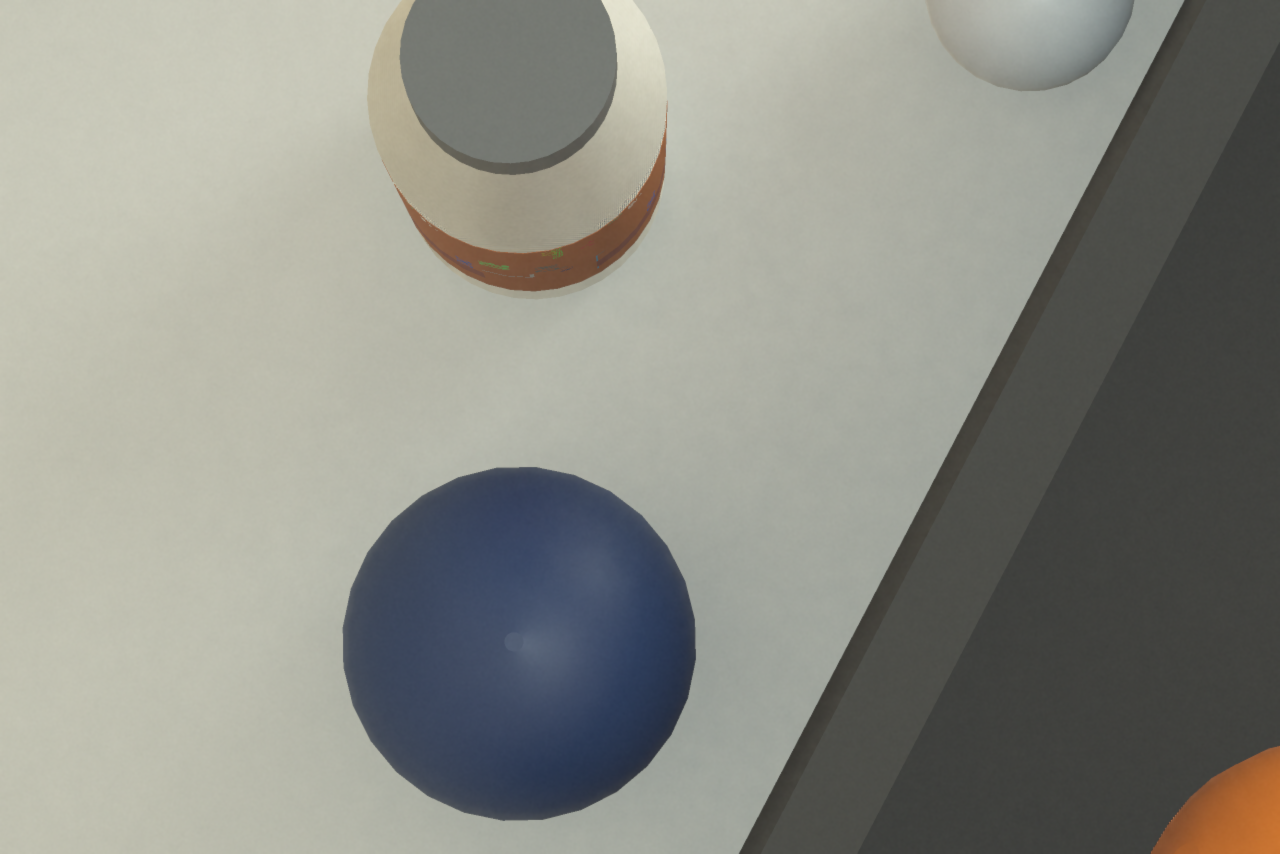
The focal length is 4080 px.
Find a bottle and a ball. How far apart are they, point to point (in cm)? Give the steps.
Bottle: pixel (523, 136), depth ≈ 56.2 cm
Ball: pixel (519, 643), depth ≈ 62.5 cm
Offset in the image plane ≈ 7.3 cm
Depth offset = 62.5 - 56.2 = 6.3 cm
Total distance = sqrt(offset in the image plane^2 + depth offset^2) = sqrt(7.3^2 + 6.3^2) = 9.6 cm
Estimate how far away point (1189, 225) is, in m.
0.68
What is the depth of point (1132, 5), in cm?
66.8
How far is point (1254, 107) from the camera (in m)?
0.68
